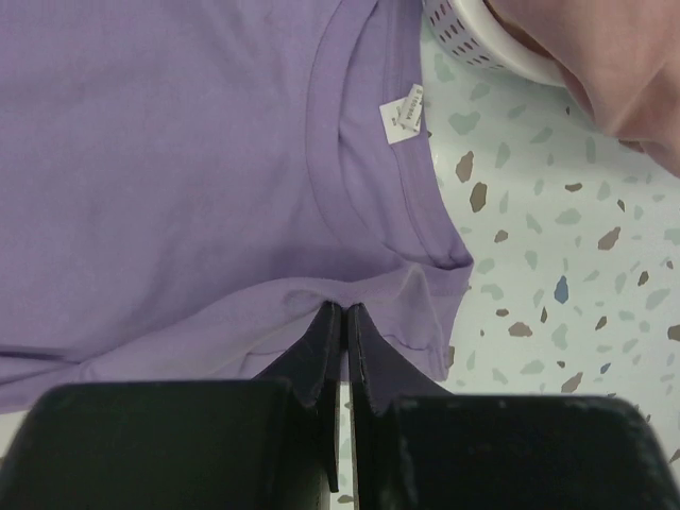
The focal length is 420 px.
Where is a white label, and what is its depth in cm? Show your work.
Location: (409, 117)
Opposite edges: (408, 126), (414, 85)
Size in the image = sqrt((414 - 408)**2 + (126 - 85)**2) = 41 px
Actual size ~ 2.5 cm
Depth = focal length * actual size / size in the image = 420 * 2.5 / 41 = 25.6 cm
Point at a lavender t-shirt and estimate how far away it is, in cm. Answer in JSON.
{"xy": [204, 183], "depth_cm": 25.1}
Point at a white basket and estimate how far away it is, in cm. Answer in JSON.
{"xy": [485, 41], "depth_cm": 18.3}
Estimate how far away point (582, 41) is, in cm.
14.5
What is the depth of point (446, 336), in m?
0.298
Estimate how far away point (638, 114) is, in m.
0.173
